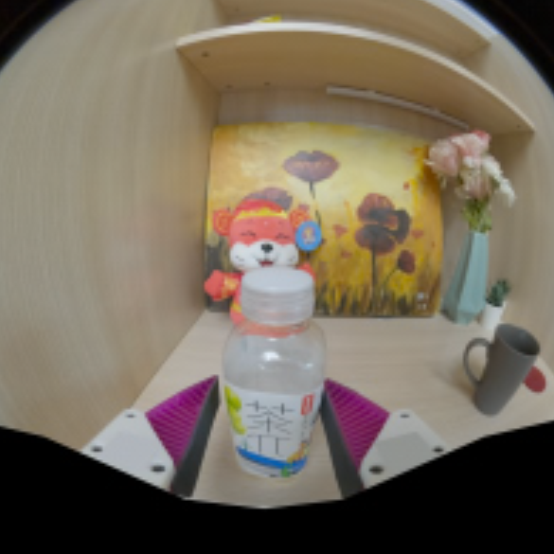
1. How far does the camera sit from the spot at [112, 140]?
180 millimetres.
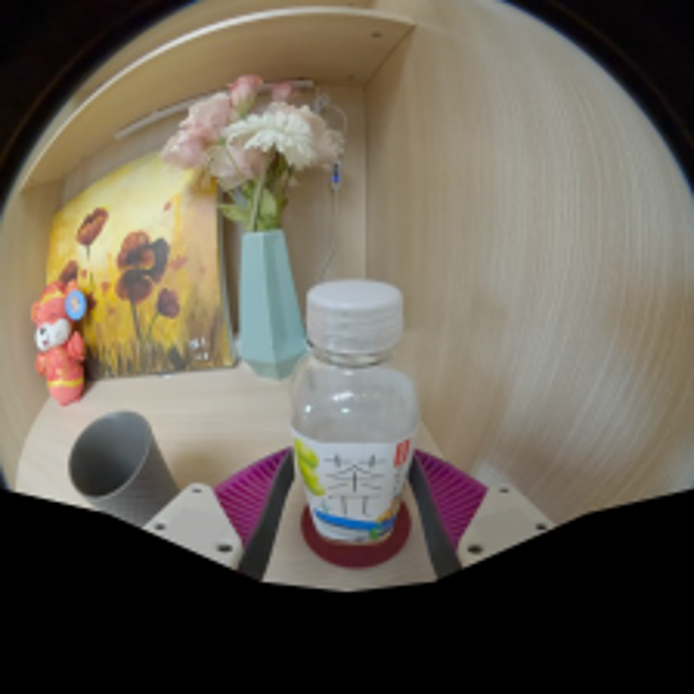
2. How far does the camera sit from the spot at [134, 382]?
358 millimetres.
